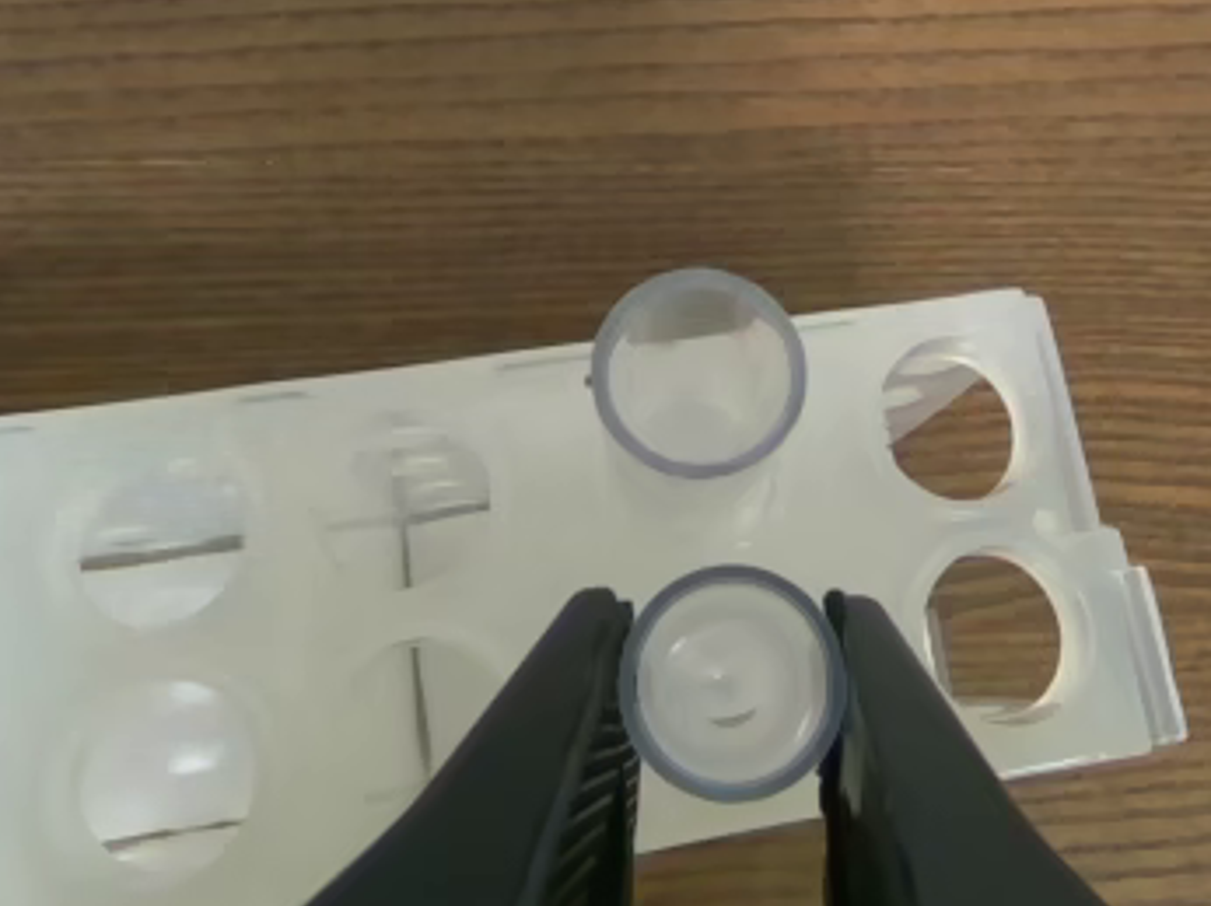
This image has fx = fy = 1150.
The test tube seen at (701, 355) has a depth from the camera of 12.9cm.
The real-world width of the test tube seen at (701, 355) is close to 2.4cm.
